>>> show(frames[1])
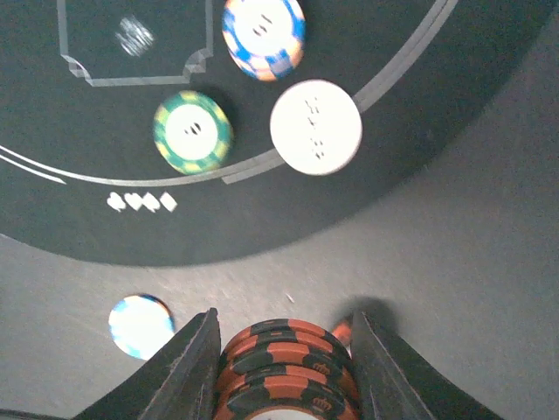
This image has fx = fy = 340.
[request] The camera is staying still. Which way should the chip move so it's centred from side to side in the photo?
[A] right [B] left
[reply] A
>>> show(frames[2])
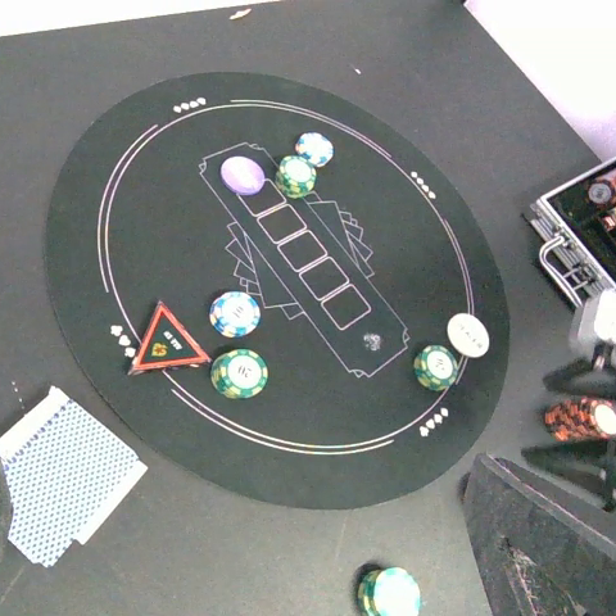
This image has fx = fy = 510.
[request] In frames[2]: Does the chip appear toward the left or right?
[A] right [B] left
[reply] A
